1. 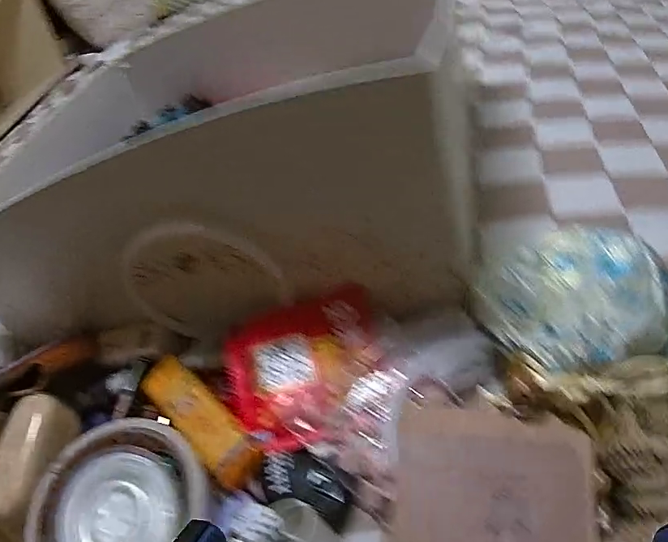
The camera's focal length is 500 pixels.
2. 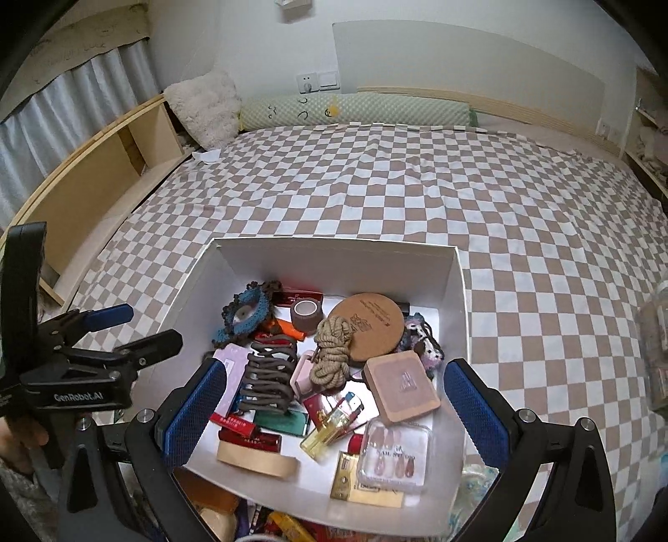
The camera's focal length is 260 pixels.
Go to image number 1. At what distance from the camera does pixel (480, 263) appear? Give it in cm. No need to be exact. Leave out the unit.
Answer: 21
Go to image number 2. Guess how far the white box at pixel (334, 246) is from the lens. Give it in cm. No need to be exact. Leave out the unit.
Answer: 29
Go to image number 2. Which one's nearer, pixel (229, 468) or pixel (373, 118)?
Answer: pixel (229, 468)
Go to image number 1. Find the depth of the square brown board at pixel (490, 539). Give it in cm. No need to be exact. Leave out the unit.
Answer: 12
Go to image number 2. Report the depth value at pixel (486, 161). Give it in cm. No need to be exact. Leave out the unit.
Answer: 54
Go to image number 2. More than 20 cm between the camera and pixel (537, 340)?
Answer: yep
